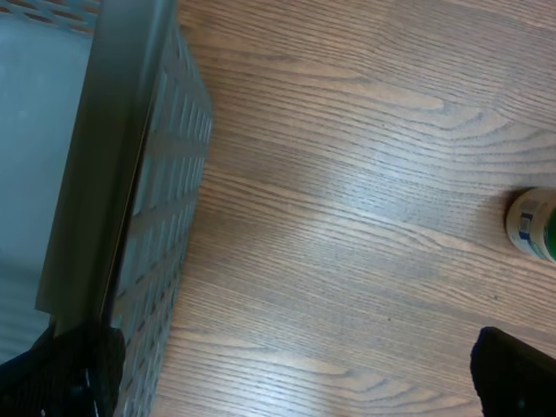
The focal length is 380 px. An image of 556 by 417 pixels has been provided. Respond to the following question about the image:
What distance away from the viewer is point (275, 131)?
1.190ft

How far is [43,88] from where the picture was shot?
1.193 feet

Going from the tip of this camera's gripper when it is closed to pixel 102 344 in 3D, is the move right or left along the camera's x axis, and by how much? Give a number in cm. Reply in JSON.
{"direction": "left", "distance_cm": 4.6}

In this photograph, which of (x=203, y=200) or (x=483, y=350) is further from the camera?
(x=203, y=200)

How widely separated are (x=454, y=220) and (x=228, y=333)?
25.5cm

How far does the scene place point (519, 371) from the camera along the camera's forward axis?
7.4 centimetres

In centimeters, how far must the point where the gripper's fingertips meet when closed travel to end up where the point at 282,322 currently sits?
30.2

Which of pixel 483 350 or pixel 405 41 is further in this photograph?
pixel 405 41

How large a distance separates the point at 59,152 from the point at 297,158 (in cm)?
22.9

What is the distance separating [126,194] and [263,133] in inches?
10.58

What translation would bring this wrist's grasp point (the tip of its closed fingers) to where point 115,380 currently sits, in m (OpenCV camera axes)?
(-0.048, 0.013, 0.009)

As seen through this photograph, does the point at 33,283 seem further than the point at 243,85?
Yes

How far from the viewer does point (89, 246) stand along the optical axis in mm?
102

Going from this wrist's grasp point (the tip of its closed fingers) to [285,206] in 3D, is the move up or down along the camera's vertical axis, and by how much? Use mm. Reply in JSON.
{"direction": "up", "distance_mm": 36}

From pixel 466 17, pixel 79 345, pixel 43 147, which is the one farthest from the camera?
pixel 43 147

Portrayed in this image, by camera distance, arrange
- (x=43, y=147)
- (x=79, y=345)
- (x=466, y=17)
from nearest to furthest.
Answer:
(x=79, y=345), (x=466, y=17), (x=43, y=147)

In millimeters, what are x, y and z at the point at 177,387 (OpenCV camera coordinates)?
(-105, 189, 399)

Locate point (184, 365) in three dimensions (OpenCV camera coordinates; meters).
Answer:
(-0.097, 0.164, 0.396)

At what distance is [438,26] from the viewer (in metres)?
0.34

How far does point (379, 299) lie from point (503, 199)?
15.8cm

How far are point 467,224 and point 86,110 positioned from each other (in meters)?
0.36

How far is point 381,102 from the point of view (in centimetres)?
35.5

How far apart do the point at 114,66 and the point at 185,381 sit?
37.4 centimetres

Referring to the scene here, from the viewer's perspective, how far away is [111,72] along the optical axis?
101mm

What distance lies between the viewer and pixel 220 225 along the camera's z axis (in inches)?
14.79

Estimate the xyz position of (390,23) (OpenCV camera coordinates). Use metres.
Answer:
(0.106, -0.173, 0.347)

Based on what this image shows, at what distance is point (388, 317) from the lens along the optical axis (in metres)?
0.38
